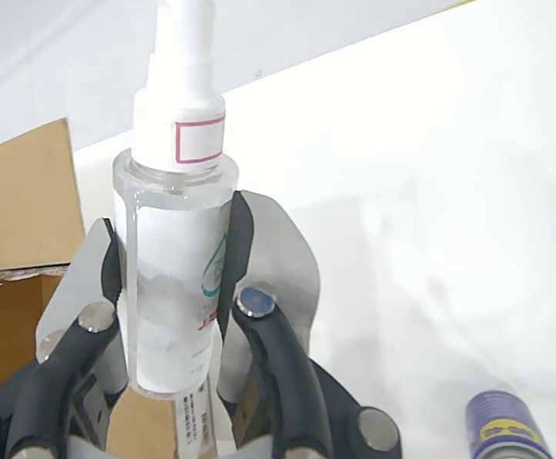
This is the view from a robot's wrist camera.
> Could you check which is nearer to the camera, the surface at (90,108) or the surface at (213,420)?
The surface at (213,420).
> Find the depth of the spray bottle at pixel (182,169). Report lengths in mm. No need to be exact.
93 mm.
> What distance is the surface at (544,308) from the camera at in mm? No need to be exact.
313 mm.
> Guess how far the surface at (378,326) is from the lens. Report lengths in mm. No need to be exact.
356 mm.
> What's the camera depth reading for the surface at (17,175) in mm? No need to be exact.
293 mm.
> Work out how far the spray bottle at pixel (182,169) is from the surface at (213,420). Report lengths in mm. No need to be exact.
394 mm.
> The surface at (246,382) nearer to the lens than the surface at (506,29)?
Yes.
